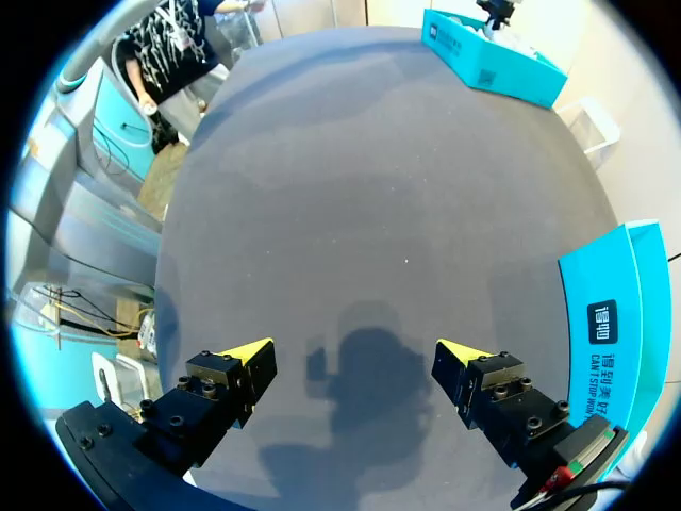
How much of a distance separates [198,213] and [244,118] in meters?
0.225

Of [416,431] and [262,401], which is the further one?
[262,401]

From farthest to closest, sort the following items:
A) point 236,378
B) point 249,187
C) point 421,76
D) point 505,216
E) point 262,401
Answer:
point 421,76
point 249,187
point 505,216
point 262,401
point 236,378

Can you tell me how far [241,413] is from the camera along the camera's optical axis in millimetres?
66

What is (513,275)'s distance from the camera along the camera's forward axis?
0.236 meters

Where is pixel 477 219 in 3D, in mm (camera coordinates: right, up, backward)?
(158, 55, -258)

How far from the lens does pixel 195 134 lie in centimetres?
36.1

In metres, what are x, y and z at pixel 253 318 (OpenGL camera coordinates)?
(-0.123, -0.069, -0.244)

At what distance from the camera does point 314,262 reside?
10.15 inches

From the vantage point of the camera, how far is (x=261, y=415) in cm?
21.1

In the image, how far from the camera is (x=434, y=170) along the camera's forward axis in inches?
11.09

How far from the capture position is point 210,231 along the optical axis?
0.282 meters

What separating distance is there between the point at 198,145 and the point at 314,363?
0.482 metres

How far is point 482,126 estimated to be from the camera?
306mm

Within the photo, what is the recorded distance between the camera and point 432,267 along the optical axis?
24.7 cm

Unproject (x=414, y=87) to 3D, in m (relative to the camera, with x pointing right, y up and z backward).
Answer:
(0.119, 0.352, -0.342)

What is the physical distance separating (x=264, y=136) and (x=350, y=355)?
0.368m

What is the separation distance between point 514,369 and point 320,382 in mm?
208

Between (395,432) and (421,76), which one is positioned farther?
(421,76)

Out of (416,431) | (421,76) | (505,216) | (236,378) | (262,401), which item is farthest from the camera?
(421,76)

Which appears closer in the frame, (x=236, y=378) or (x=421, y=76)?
(x=236, y=378)

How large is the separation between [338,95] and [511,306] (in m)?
0.454

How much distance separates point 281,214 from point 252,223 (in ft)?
0.143
